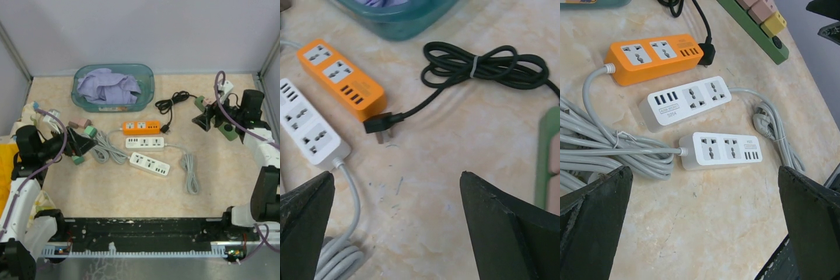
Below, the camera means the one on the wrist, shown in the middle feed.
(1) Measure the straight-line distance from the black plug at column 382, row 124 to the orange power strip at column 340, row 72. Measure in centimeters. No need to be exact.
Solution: 11 cm
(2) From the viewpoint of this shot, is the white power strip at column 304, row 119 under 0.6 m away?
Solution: yes
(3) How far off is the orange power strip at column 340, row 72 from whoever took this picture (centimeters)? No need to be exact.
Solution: 35 cm
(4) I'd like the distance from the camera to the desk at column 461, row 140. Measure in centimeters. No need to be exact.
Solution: 33 cm
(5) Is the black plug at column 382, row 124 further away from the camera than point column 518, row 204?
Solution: yes
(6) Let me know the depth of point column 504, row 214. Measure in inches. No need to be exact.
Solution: 4 in
